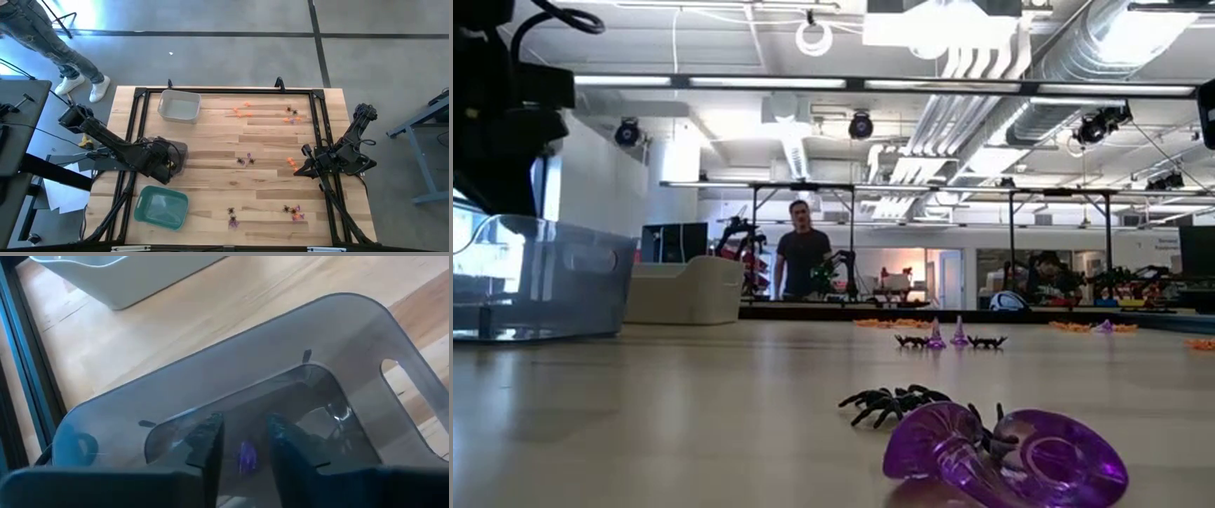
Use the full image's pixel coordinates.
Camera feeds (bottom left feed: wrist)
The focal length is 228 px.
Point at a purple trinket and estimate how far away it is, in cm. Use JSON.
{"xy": [246, 455], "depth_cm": 18.1}
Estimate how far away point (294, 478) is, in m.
0.072
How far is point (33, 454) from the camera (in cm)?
20.6
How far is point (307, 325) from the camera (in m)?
0.131
